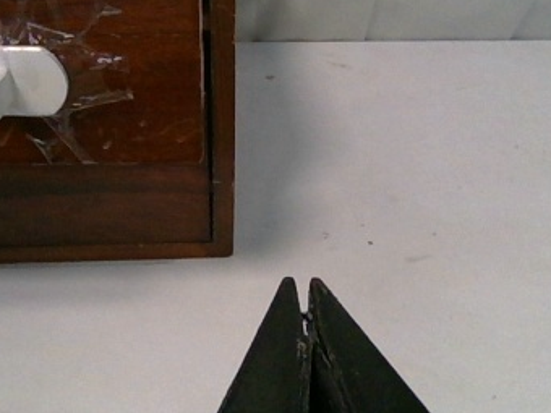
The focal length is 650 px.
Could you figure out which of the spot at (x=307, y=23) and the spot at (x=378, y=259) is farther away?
the spot at (x=307, y=23)

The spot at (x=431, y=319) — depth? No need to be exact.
37 cm

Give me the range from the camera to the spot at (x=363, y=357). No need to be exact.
8 cm

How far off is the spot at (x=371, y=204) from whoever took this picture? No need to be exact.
46 cm

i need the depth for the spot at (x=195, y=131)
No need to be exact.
27 cm

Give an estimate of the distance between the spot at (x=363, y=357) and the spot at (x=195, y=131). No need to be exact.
20 cm

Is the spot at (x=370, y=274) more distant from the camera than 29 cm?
yep

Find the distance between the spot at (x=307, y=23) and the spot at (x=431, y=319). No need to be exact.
40 cm

